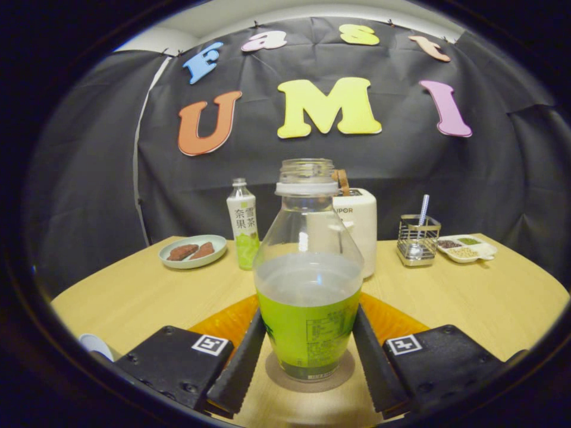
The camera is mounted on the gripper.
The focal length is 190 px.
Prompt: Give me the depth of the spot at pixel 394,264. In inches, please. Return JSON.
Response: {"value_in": 13.8}

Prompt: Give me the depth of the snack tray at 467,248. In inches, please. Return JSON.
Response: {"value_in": 11.6}

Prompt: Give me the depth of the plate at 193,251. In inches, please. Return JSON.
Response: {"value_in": 19.5}

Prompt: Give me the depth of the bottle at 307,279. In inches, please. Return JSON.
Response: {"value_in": 3.4}

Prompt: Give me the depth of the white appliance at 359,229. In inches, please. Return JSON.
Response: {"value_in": 11.1}

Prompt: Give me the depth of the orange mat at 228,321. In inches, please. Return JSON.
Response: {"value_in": 3.8}

